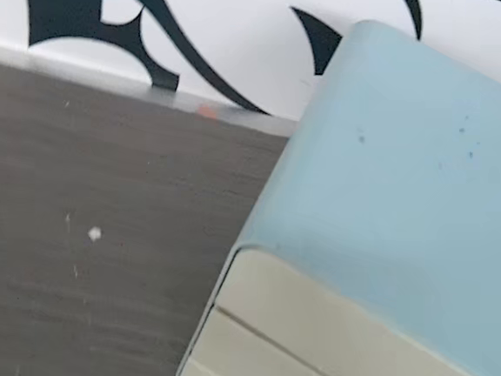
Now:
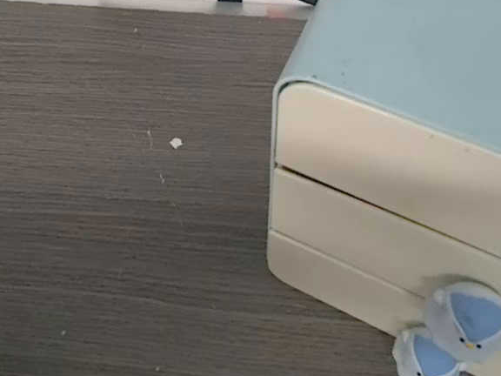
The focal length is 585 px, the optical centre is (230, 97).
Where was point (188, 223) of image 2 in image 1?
[96, 324]
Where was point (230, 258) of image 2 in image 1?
[135, 369]
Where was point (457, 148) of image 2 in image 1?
[398, 339]
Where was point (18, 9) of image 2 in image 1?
out of view
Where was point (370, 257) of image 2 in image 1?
out of view
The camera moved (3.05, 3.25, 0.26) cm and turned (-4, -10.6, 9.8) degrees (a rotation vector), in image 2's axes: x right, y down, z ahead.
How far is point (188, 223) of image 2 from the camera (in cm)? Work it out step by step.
In image 1: (96, 324)
Lens distortion: small, but non-square pixels can throw off triangulation
Depth ≈ 33.6 cm
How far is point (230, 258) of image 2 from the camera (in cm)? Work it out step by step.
In image 1: (135, 369)
Lens distortion: small, but non-square pixels can throw off triangulation
Depth ≈ 32.3 cm
